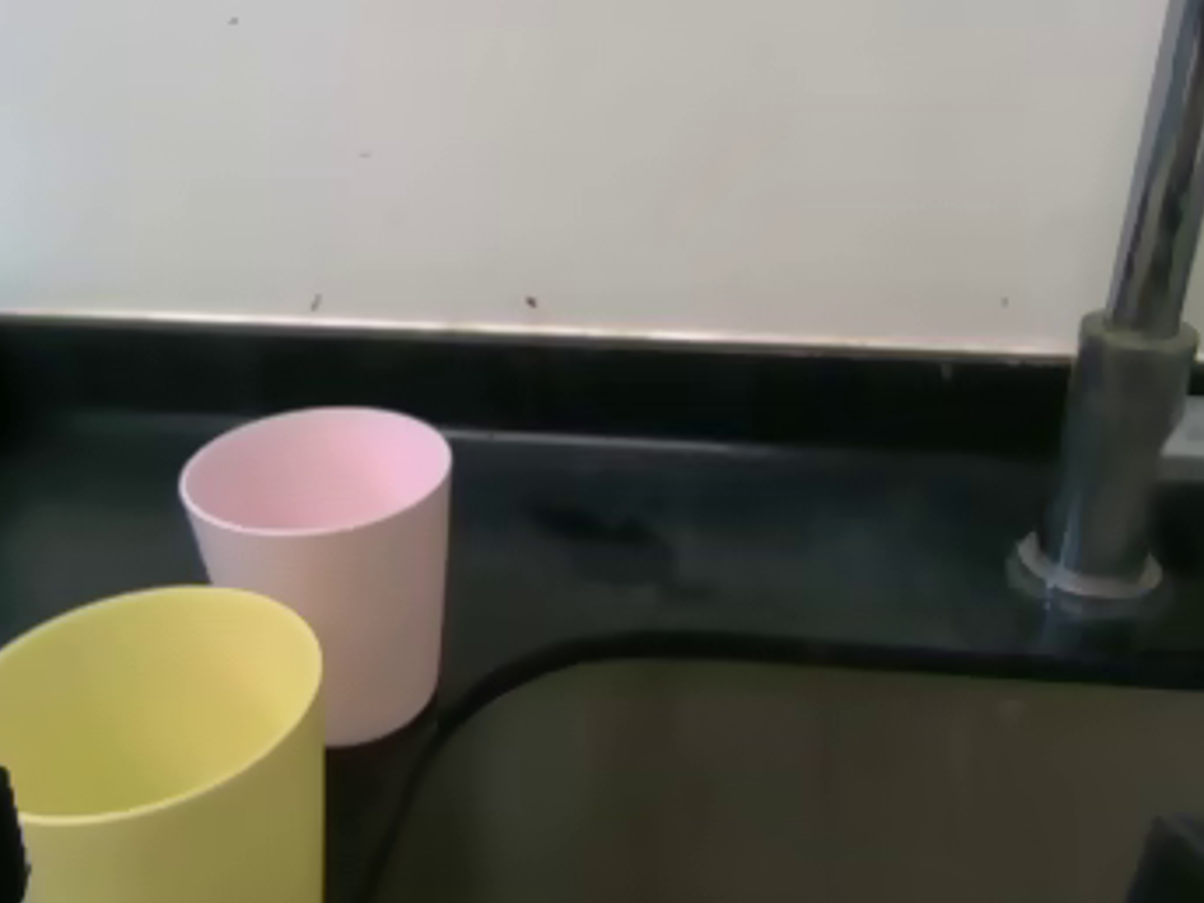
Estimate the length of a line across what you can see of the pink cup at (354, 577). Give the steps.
Real size ≈ 6.6 cm
Edge pixels: (208, 577), (446, 577)
Size in pixels = 446 - 208 = 238 px
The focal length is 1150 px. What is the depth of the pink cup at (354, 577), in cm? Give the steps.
Depth = focal length · real size / size in pixels = 1150 · 6.6 / 238 = 31.9 cm
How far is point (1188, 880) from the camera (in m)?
0.09
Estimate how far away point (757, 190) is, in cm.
47.4
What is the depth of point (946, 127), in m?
0.45
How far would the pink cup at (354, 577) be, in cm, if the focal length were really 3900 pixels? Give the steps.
Depth = focal length · real size / size in pixels = 3900 · 6.6 / 238 = 108.2 cm
